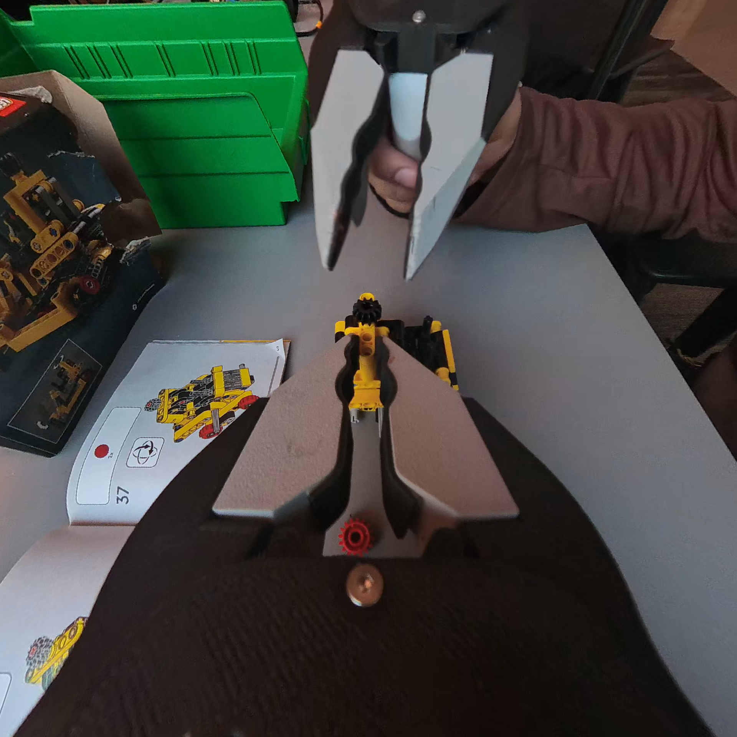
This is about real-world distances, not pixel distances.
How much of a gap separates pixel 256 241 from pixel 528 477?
0.285m

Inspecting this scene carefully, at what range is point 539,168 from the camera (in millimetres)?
246

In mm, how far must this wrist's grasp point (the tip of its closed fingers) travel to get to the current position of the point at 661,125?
304

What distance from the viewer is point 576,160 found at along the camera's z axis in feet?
0.810

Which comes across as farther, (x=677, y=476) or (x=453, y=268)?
(x=453, y=268)

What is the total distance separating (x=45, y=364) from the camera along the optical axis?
0.167 meters

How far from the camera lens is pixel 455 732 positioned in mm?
37

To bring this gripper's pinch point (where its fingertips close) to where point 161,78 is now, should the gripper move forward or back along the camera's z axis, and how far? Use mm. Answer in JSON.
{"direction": "forward", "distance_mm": 183}

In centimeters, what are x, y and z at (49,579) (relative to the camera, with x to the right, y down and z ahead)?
(-13.9, 9.2, 13.5)

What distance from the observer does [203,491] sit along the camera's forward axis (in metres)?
0.068

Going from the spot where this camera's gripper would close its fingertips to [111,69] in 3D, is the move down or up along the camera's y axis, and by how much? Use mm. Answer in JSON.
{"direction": "up", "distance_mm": 304}

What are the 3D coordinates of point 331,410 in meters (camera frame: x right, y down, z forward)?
(-0.011, 0.012, 0.091)

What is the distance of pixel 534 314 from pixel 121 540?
28.9cm

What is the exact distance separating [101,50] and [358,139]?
1.293ft

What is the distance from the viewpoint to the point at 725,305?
15.80 inches

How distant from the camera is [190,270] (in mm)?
260

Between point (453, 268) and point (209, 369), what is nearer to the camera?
point (209, 369)

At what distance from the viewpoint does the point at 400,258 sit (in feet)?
0.873

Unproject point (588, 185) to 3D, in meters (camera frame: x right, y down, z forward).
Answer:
(0.180, -0.150, 0.252)

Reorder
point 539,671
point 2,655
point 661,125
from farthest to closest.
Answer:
point 661,125 → point 2,655 → point 539,671

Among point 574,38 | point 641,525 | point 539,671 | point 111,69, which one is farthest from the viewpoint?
point 574,38

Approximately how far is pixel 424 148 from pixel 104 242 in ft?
0.640

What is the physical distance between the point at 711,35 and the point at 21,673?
450.2 cm

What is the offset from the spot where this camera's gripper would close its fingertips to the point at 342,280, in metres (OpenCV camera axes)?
(-0.021, -0.057, 0.101)

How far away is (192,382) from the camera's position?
0.198m

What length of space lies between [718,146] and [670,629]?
33.7cm

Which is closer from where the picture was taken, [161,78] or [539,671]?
[539,671]
